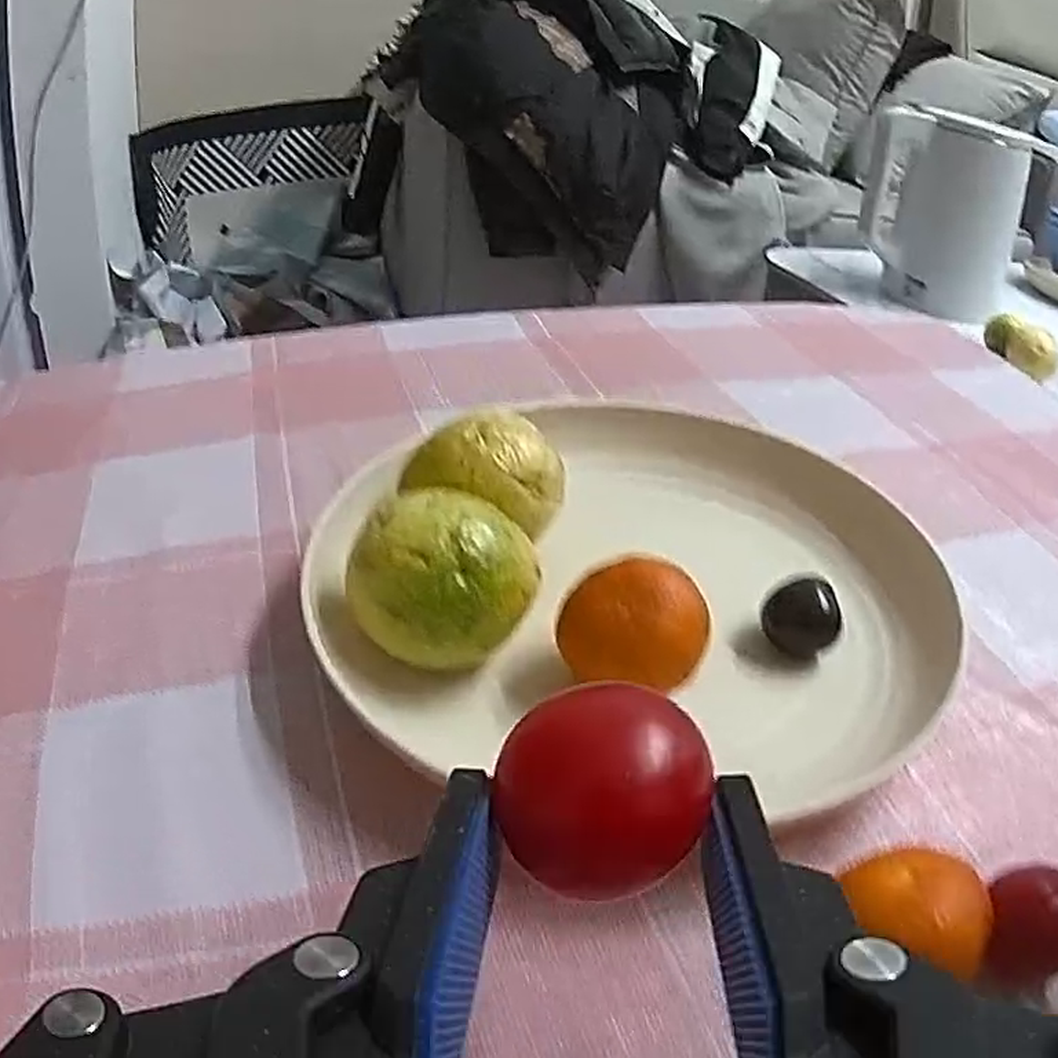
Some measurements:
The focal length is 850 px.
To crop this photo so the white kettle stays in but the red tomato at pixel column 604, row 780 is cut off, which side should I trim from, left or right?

left

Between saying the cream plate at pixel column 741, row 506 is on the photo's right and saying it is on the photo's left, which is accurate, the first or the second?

the first

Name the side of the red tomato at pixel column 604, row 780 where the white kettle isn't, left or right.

left

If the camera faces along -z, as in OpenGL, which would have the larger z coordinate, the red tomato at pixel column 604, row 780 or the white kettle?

the red tomato

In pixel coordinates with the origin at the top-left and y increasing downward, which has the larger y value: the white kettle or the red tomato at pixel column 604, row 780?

the red tomato

